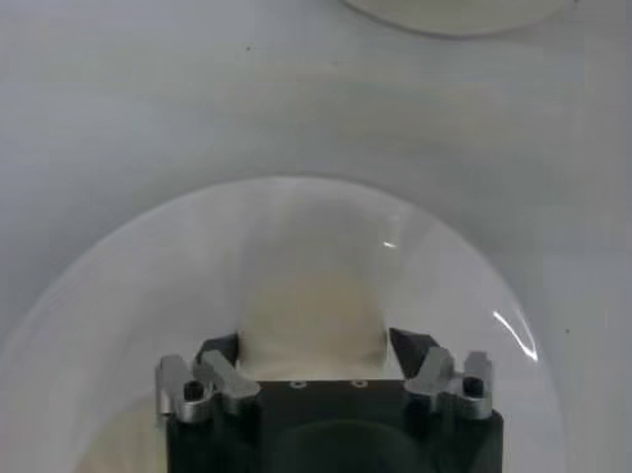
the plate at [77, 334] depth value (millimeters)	199
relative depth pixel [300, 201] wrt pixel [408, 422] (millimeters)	75
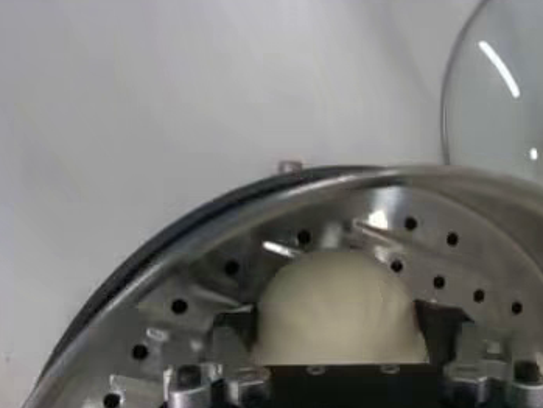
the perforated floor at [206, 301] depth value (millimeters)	230
